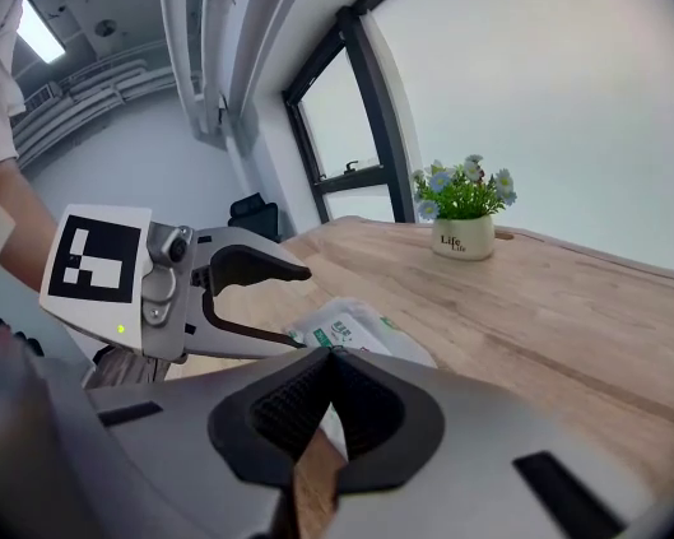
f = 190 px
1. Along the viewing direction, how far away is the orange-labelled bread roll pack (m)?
not found
2. Of the spot at pixel x=177, y=157 and the spot at pixel x=356, y=325, which lies nearer to the camera?
the spot at pixel x=356, y=325
3. Please compute the straight-line distance between the spot at pixel x=194, y=116 and the spot at pixel x=250, y=371. I need it in m.
about 2.374 meters
